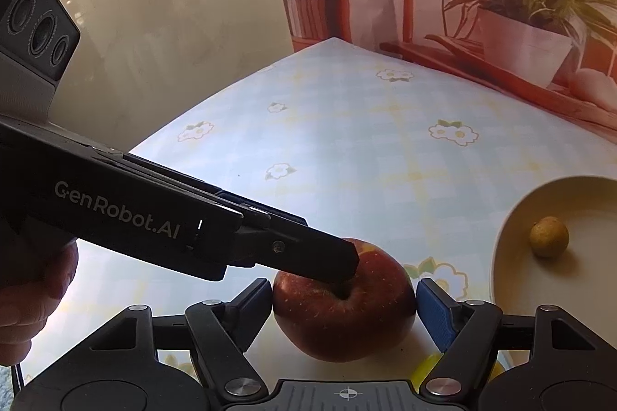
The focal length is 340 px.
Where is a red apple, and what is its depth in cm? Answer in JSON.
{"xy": [358, 319], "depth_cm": 11.6}
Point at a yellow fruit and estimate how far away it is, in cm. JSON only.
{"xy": [548, 234], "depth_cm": 18.3}
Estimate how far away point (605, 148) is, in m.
0.274
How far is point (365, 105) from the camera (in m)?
0.352
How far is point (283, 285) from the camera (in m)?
0.125
